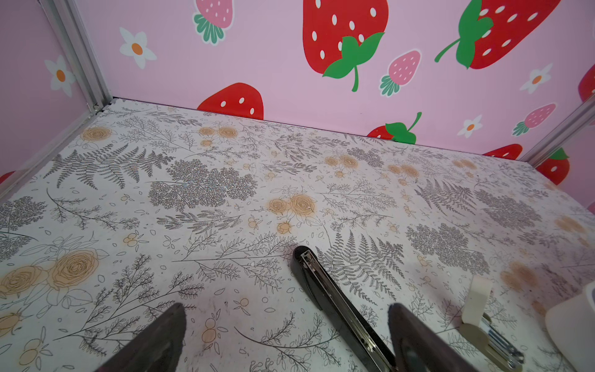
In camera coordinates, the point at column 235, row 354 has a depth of 0.197 m.
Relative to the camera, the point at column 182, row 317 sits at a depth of 0.090 m.
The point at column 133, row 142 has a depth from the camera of 0.359 m.
